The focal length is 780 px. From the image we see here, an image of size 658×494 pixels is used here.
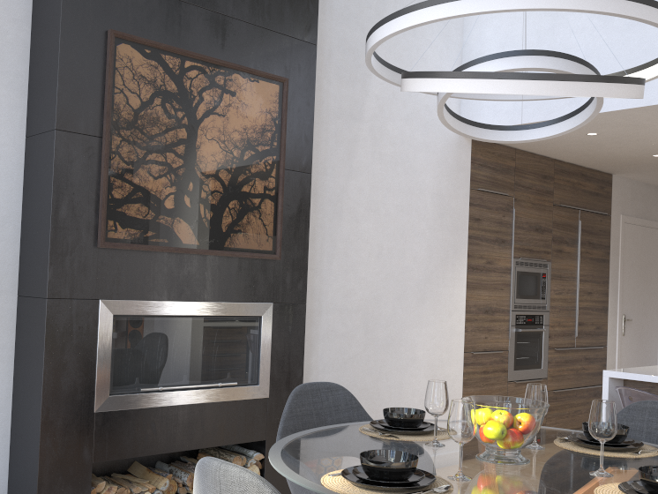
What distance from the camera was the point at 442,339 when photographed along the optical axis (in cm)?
573

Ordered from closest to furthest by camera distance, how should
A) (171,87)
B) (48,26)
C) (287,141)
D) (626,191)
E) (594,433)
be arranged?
(594,433) → (48,26) → (171,87) → (287,141) → (626,191)

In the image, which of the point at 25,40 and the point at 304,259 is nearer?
the point at 25,40

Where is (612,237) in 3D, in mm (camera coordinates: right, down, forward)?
(2726, -88, 7521)

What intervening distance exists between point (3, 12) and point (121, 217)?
3.50 feet

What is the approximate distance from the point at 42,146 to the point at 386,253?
8.29 ft

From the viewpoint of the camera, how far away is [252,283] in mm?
4136

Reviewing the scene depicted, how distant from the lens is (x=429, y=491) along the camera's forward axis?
2035 mm

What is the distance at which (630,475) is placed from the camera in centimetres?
232

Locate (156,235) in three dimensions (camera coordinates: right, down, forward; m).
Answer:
(-0.82, -0.06, 3.73)

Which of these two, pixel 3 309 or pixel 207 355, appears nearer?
pixel 3 309

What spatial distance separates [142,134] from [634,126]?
3.48 meters

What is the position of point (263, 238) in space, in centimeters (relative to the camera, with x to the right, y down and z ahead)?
(-35, -4, 417)

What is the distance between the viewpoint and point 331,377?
496 centimetres

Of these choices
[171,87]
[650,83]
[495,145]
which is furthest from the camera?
[495,145]

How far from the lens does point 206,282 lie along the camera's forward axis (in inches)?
155

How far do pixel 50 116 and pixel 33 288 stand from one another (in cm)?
76

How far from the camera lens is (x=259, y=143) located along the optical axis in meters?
4.16

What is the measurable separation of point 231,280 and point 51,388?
1058 millimetres

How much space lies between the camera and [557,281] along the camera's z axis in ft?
22.4

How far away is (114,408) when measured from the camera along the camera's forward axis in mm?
3576

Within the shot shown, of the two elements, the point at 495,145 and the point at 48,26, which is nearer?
the point at 48,26

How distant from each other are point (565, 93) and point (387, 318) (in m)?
3.29
